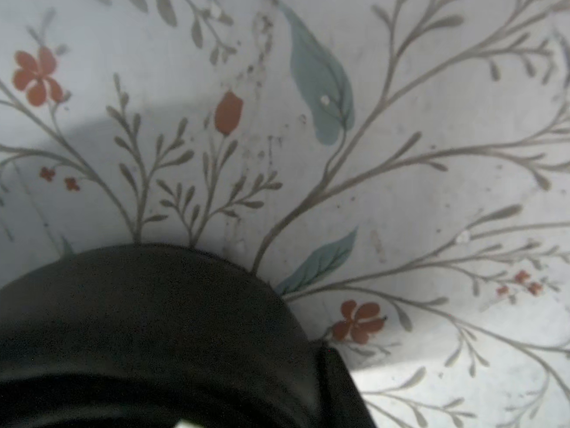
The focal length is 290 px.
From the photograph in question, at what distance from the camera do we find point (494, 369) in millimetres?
95

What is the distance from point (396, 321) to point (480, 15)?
0.260 ft

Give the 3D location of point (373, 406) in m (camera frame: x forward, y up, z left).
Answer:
(0.103, -0.062, -0.031)

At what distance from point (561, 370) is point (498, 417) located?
0.083 feet

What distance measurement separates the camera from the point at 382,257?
0.09 metres

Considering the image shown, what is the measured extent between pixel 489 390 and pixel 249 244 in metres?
0.09

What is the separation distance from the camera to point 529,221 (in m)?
0.08

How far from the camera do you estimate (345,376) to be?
77 mm

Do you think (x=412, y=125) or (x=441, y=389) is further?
(x=441, y=389)

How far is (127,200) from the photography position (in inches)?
3.28

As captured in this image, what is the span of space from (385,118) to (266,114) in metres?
0.03

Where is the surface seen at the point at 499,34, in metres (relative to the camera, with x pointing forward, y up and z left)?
(0.065, 0.039, -0.050)

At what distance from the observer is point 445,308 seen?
8.9 centimetres

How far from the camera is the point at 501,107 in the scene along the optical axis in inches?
2.74

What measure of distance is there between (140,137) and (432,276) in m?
0.09

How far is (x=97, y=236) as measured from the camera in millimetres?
88

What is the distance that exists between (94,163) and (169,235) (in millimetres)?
26

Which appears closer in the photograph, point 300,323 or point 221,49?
point 221,49

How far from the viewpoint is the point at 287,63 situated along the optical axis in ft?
0.23

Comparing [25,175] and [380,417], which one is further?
[380,417]

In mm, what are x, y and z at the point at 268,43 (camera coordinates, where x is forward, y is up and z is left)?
(68, 38, 4)
